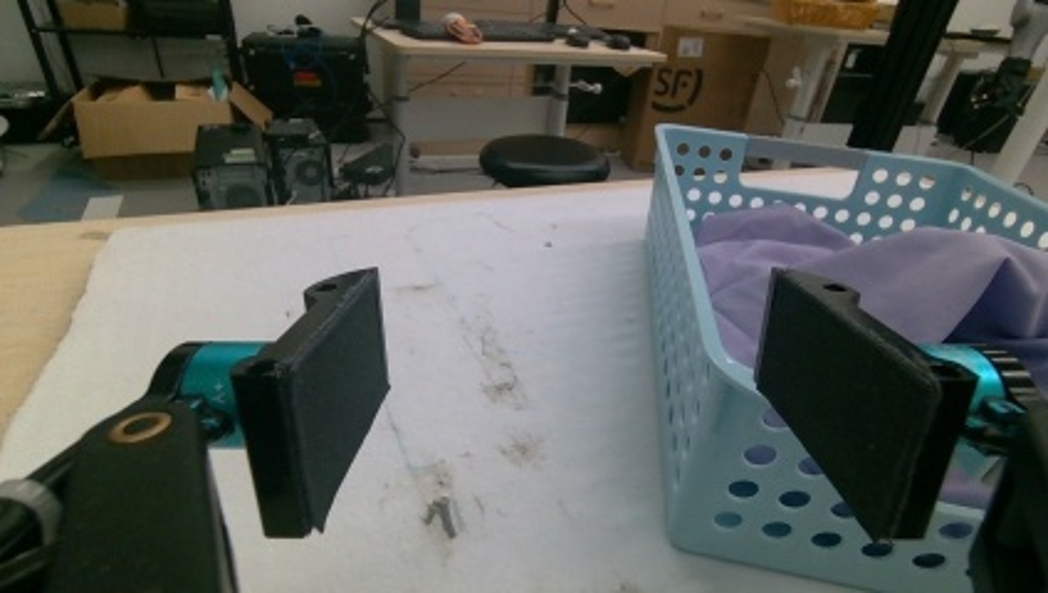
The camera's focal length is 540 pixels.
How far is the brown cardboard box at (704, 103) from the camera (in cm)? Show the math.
Real size ≈ 56.9 cm
Opposite edges: (632, 88), (746, 113)
Size in pixels = sqrt((746 - 632)^2 + (113 - 88)^2) = 117 px
Distance = focal length * real size / size in pixels = 540 * 56.9 / 117 = 262.6 cm
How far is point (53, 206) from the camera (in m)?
1.846
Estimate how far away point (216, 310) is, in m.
0.285
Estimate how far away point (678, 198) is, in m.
0.247
